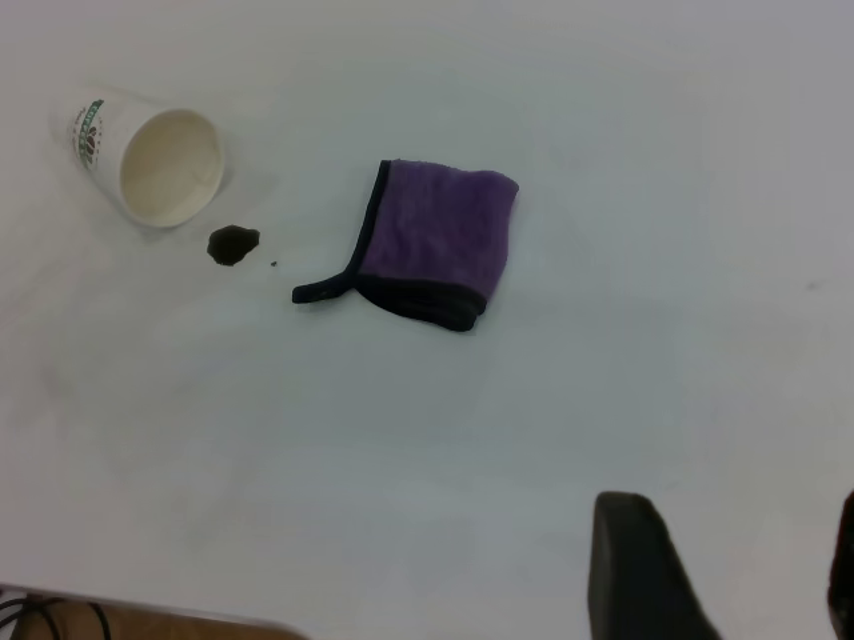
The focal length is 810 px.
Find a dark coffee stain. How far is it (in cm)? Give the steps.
Location: (230, 243)
Edge pixels: (208, 241), (252, 249)
Size in pixels = √((252 - 208)² + (249 - 241)²) = 45 px
Actual size ≈ 3.5 cm
Distance from the camera = focal length · actual size / size in pixels = 810 · 3.5 / 45 = 63.0 cm
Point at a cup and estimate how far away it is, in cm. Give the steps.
Location: (155, 159)
Edge pixels: (99, 186), (177, 108)
Size in pixels = √((177 - 99)² + (186 - 108)²) = 110 px
Actual size ≈ 7.9 cm
Distance from the camera = focal length · actual size / size in pixels = 810 · 7.9 / 110 = 58.2 cm
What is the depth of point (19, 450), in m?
0.537
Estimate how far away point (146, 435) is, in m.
0.536
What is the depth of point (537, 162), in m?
0.633
